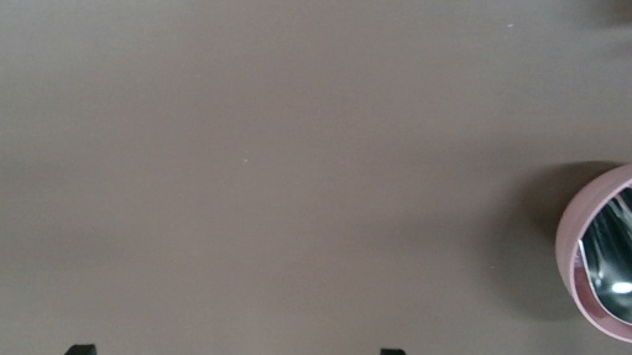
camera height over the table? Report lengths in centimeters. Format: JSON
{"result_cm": 53.2}
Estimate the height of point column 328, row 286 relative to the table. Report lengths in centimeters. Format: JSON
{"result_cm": 0.0}
